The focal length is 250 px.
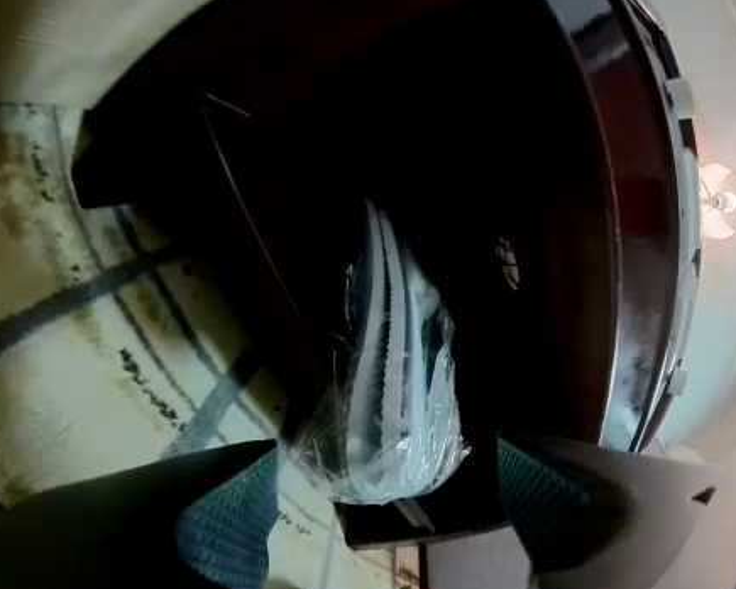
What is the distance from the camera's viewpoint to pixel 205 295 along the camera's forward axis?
0.221 m

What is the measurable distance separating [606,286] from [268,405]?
30.2 centimetres

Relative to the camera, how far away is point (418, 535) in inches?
8.99

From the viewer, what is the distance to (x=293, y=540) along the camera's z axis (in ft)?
0.599

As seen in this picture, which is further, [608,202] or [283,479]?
[283,479]

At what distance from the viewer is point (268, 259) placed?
0.447 feet

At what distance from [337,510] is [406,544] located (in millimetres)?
98

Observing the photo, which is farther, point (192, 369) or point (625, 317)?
point (192, 369)

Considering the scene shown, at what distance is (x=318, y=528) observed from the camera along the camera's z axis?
0.221 metres

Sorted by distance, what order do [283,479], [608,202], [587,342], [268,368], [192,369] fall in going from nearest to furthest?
[608,202] < [587,342] < [192,369] < [283,479] < [268,368]

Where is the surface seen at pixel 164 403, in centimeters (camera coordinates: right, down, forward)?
(-14.4, 7.4, 14.6)

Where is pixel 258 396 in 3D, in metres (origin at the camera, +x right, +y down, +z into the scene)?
(-0.111, 0.101, 0.236)

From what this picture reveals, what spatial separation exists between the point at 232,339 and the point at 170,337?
68mm

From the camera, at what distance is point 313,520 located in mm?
221

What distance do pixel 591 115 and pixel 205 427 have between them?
12.42 inches

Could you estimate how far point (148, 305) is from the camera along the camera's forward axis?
0.528ft

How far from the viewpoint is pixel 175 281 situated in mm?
192

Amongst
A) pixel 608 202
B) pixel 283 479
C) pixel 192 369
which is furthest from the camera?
pixel 283 479

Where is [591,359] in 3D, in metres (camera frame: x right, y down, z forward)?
(0.168, 0.048, 0.150)

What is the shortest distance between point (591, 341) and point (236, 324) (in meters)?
0.313

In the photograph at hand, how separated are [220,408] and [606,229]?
0.978 ft

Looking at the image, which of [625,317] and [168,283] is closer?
[625,317]

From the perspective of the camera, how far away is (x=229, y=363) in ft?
0.721
